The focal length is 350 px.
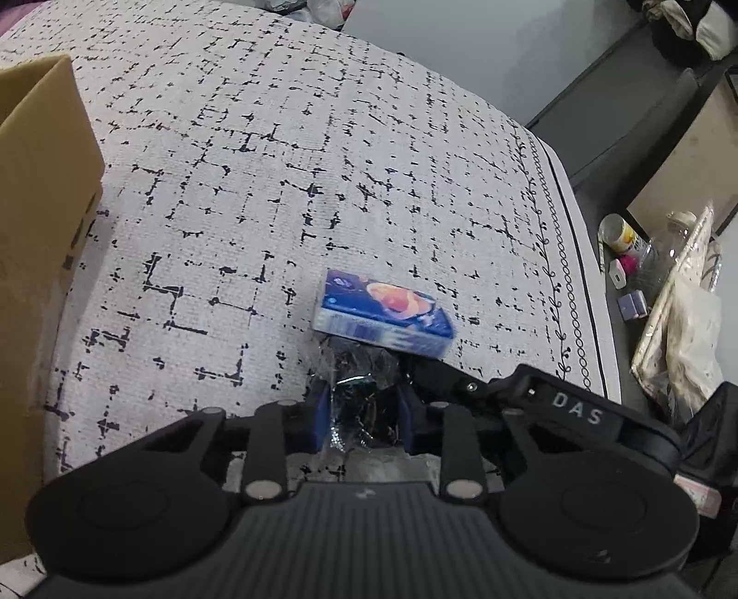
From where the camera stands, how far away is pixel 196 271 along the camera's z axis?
17.6 centimetres

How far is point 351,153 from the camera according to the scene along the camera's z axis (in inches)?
10.30

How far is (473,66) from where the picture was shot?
108.9 centimetres

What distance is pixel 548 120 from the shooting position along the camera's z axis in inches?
45.41

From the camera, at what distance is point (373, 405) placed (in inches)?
5.52

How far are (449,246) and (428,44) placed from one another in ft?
4.127

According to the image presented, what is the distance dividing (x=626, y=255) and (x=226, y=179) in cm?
64.7

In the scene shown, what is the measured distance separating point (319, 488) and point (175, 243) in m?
0.171

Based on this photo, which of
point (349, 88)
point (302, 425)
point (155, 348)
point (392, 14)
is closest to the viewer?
point (302, 425)

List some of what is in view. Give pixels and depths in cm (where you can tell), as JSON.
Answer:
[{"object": "cardboard box", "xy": [40, 239]}, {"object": "bed", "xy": [277, 184], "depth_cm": 22.1}, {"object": "tissue pack", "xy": [386, 319], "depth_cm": 16.1}]

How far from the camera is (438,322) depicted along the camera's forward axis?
0.567ft

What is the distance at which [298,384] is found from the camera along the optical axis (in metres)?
0.181

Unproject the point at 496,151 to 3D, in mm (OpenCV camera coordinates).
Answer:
(160, -190, 364)

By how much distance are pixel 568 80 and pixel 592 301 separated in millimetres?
1321

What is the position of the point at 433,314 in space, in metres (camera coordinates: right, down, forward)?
(0.037, 0.003, 0.178)

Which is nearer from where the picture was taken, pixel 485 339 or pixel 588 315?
pixel 485 339

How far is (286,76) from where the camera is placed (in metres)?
0.272

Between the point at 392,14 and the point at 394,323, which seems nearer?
the point at 394,323
